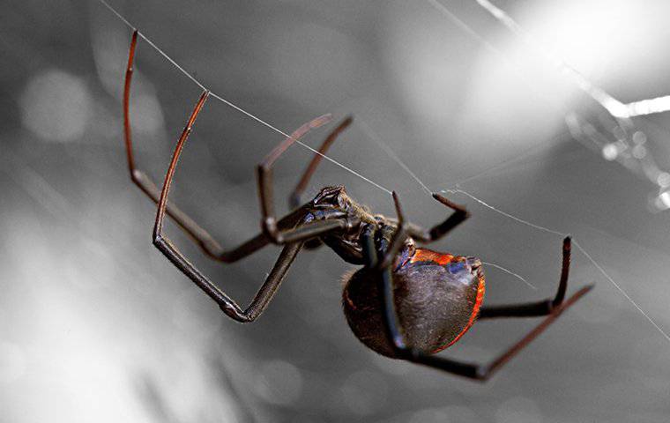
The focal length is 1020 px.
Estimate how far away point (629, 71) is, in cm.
9.3
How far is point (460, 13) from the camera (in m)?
0.099
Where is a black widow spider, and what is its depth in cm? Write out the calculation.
Location: (388, 256)
Edge pixels: (127, 154), (532, 337)
Apparent size = √((532 − 127)² + (337 − 154)²) = 444 px
Actual size ≈ 3.1 cm
Depth = focal length × actual size ÷ apparent size = 1020 × 3.1 ÷ 444 = 7.1 cm
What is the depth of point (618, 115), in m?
0.089
